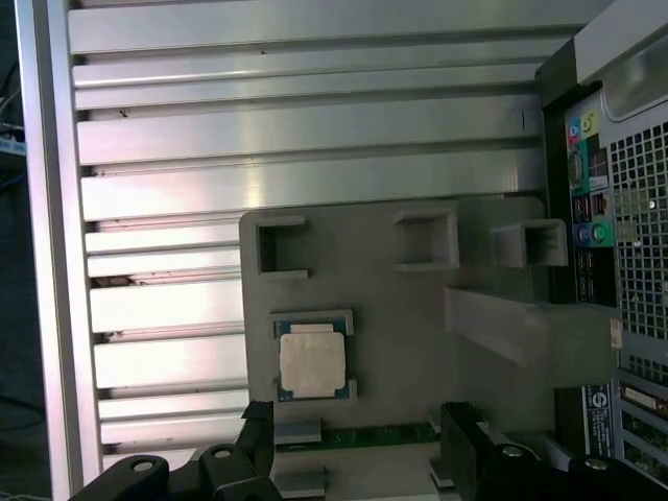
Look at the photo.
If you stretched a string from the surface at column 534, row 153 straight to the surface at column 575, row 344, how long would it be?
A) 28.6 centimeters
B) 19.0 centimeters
B
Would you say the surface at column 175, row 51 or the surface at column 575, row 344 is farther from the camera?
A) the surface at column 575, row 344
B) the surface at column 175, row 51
B
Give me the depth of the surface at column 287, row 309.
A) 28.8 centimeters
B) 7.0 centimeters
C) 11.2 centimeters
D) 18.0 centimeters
A
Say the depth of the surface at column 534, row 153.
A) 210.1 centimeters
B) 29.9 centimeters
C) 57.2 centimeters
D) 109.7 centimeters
B
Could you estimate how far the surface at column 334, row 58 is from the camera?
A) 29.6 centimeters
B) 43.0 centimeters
A
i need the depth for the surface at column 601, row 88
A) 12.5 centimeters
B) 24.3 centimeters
B
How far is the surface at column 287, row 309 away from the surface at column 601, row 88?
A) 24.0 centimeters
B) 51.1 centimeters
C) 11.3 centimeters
A
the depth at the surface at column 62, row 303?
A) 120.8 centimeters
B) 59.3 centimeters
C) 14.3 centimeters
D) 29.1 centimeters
D
